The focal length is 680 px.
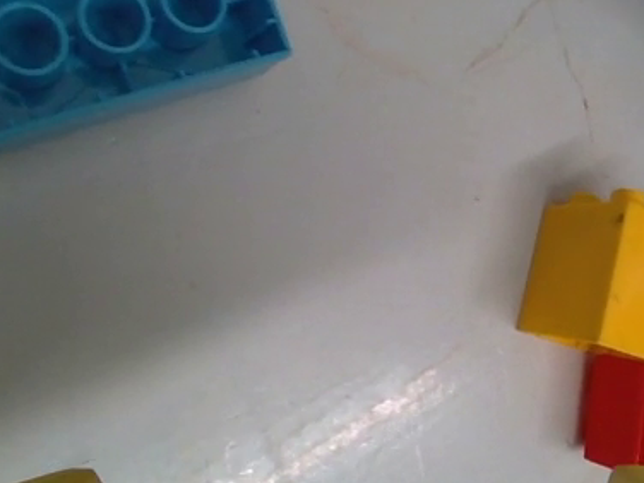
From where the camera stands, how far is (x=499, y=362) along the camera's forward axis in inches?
7.55

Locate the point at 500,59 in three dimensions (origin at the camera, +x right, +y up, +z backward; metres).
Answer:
(0.052, 0.052, -0.193)

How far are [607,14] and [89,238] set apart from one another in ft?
0.556

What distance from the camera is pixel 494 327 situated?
0.628 feet

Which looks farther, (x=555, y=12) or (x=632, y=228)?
(x=555, y=12)

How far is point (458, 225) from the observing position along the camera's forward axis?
0.611ft

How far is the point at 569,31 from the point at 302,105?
0.093 metres

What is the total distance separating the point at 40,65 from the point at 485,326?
130mm

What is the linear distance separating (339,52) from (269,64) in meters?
0.036

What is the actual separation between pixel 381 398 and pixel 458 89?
8.7 cm

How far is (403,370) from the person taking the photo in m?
0.179

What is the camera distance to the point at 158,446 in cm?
15.2

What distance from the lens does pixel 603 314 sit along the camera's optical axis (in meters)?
0.168

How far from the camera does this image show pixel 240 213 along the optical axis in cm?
16.1

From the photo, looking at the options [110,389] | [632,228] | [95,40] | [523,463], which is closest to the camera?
[95,40]

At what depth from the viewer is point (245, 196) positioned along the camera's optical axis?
0.529 feet

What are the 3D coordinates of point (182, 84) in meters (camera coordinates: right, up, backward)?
(-0.027, 0.030, -0.132)

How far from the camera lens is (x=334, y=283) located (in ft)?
0.560

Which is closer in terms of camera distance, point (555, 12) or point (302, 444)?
point (302, 444)

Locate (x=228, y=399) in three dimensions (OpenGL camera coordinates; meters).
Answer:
(-0.022, -0.037, -0.159)

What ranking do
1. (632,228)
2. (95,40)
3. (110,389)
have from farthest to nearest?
1. (632,228)
2. (110,389)
3. (95,40)

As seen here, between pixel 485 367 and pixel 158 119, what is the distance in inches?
4.37

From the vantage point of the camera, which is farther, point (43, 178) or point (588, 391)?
point (588, 391)
